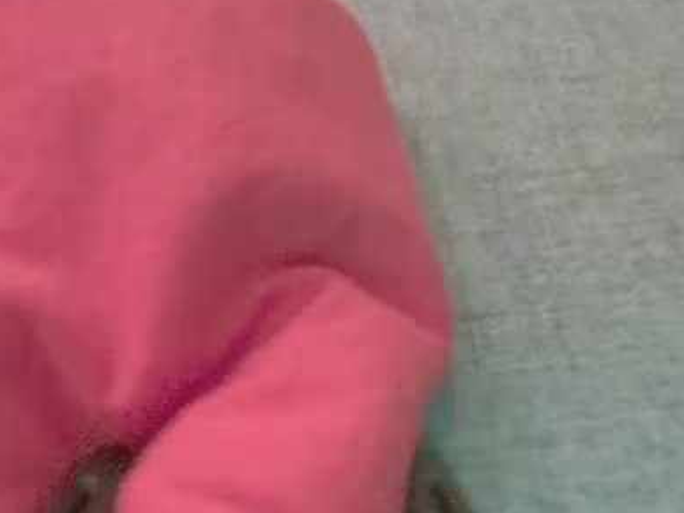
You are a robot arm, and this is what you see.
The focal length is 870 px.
Query: I need to know if point x=114, y=149 is closer than 0.05m to the camera.
Result: Nope.
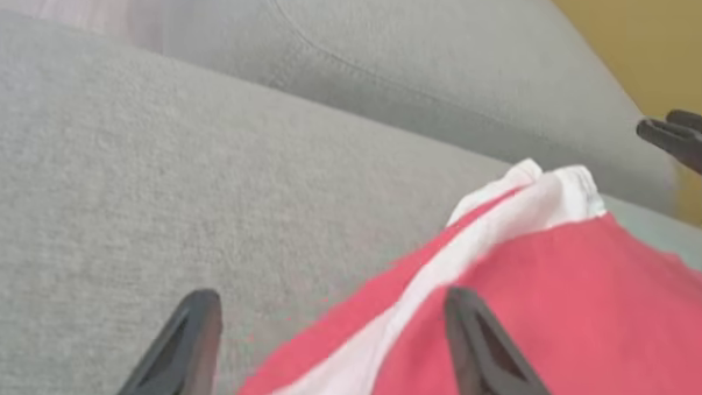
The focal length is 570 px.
Query: I need to know if point x=623, y=274 is closer than 0.39m to the camera.
Result: Yep.
